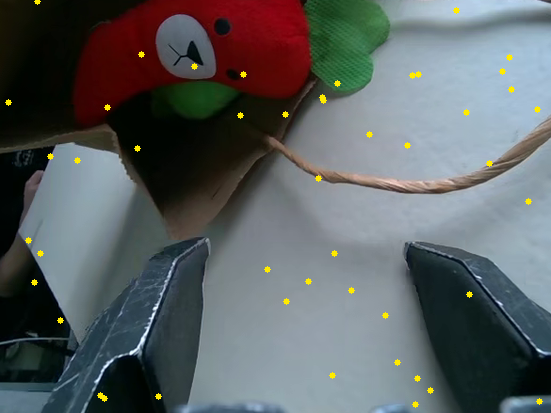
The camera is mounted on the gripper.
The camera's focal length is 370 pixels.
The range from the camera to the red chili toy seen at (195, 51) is 135 mm.
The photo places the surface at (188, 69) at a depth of 141 mm.
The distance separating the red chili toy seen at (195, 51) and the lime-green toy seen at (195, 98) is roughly 29 mm.
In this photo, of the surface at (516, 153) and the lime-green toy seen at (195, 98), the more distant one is the lime-green toy seen at (195, 98).
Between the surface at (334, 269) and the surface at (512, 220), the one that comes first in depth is the surface at (512, 220).
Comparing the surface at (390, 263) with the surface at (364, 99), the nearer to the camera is the surface at (390, 263).
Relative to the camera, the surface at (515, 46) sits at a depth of 102 mm.
